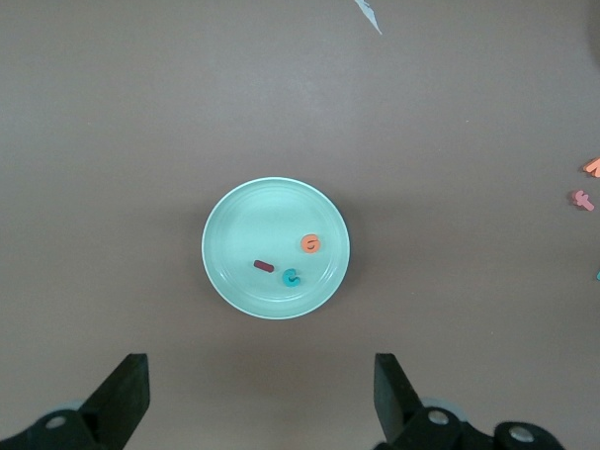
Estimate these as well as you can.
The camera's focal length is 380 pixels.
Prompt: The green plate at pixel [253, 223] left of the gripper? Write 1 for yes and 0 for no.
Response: 1

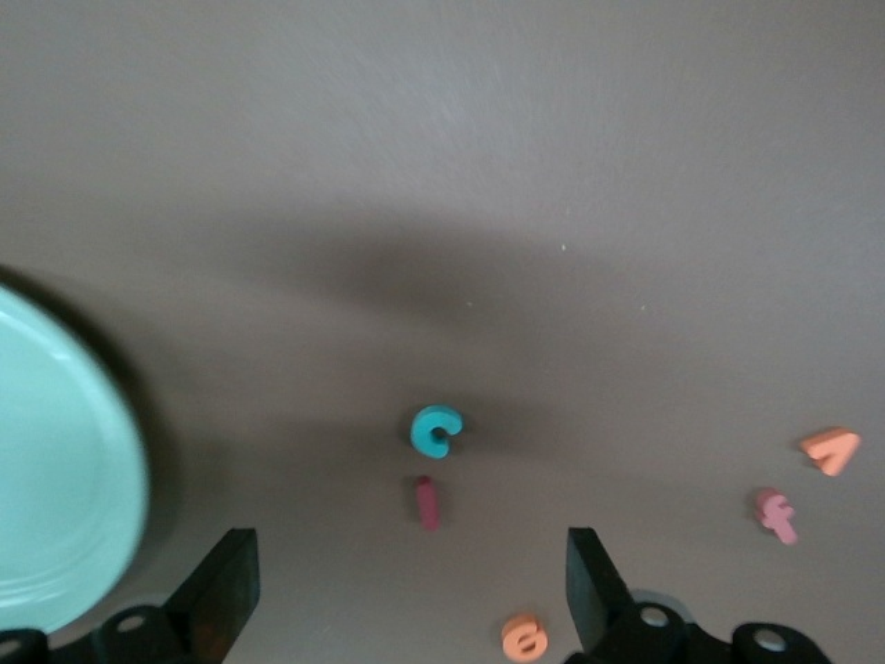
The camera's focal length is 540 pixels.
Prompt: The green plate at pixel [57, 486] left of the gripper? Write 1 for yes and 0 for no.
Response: 1

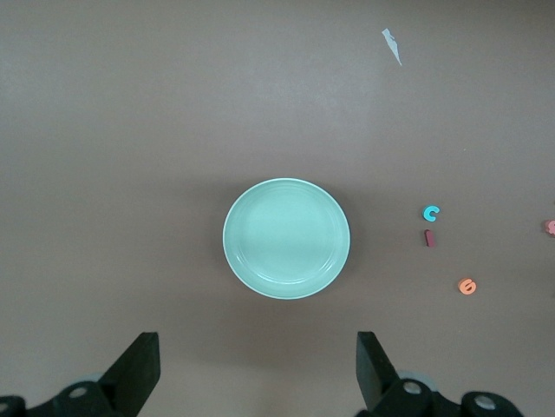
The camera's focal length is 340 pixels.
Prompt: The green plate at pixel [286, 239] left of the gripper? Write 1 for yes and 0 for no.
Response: 0

